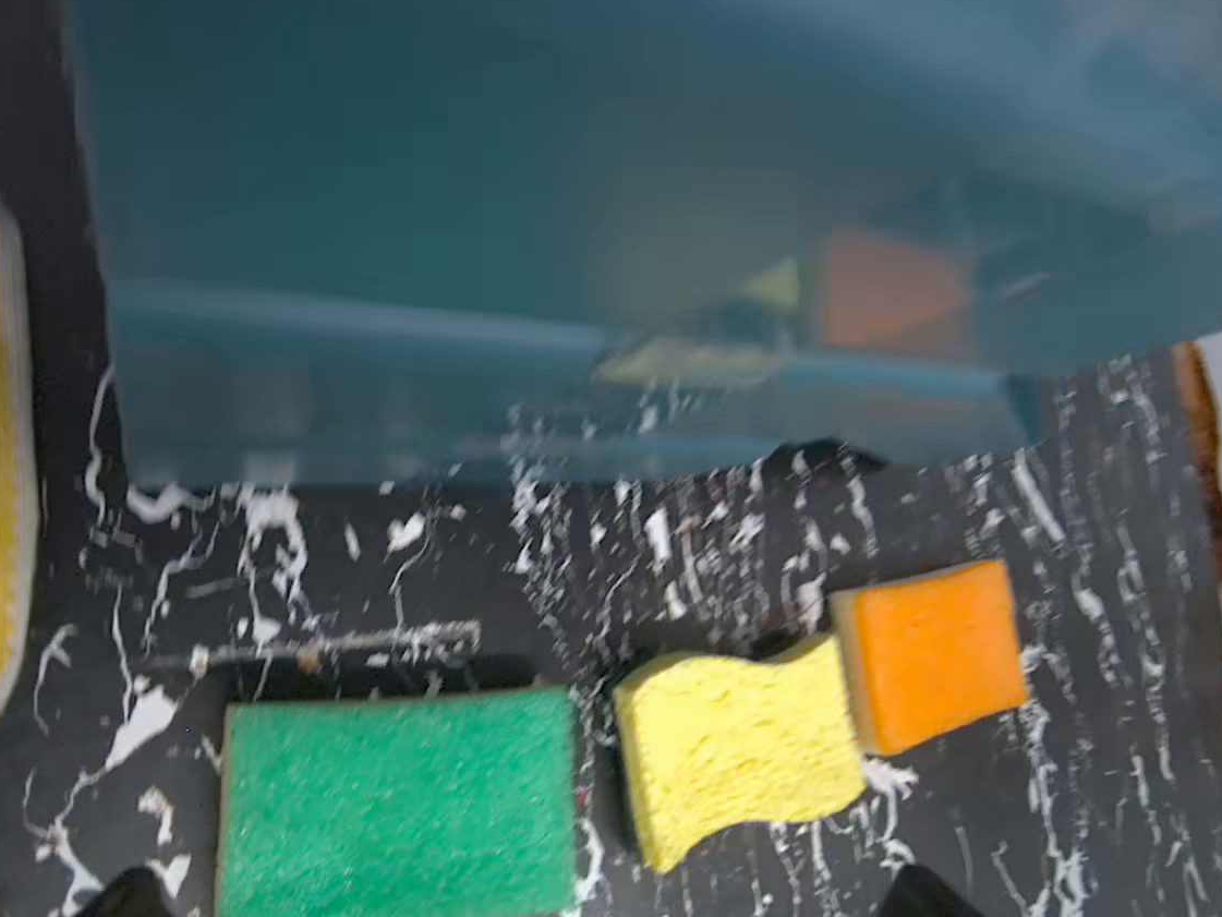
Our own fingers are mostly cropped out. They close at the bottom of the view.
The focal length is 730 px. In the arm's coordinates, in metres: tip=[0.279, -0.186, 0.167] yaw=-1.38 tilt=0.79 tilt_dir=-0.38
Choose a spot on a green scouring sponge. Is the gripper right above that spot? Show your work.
Green scouring sponge: pixel (402, 828)
Going straight down, the gripper lands at: (304, 750)
Error right in the picture ≈ 0.032 m
Error up in the picture ≈ -0.025 m
Picture right, in the arm's axes = (cos(yaw), sin(yaw)) = (cos(-1.38), sin(-1.38)) = (0.190, -0.982)
Picture up, in the arm's axes = (-sin(yaw), cos(yaw)) = (0.982, 0.190)
Move = error right · picture right + error up · picture up = 0.032 · (0.190, -0.982) + (-0.025) · (0.982, 0.190) = (-0.018, -0.036) m
Target = tip + move = (0.279, -0.186) + (-0.018, -0.036) = (0.261, -0.222) m
Length of the move = √((-0.018)² + (-0.036)²) = 0.040 m
Lined up (within 0.02 m)? 0.040 ≥ 0.02, so no
